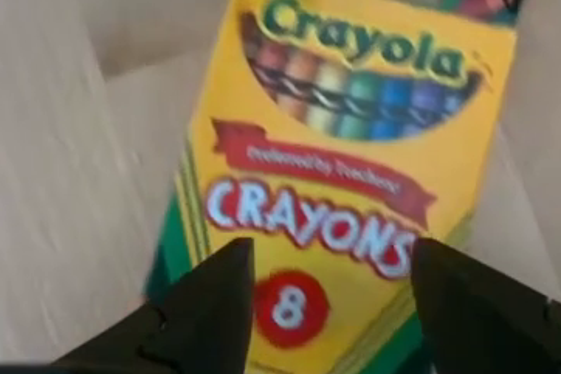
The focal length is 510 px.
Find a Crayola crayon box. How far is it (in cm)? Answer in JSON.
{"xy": [344, 120], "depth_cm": 13.2}
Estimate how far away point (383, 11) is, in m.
0.134
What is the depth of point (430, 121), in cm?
13.1
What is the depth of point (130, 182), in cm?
13.3
